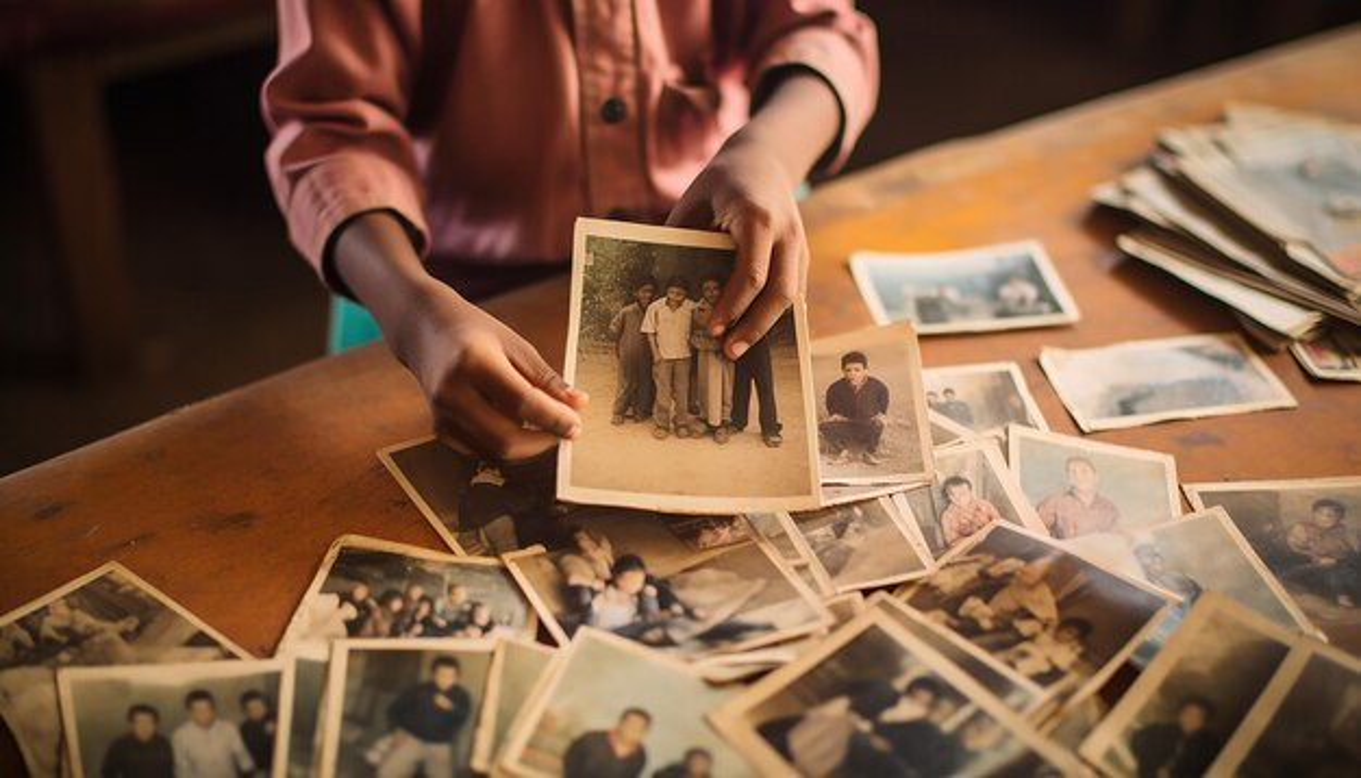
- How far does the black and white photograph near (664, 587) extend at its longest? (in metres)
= 0.158
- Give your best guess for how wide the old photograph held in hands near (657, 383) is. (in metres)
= 0.144
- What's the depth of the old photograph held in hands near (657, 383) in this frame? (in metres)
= 1.059
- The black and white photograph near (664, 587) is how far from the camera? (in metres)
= 1.002
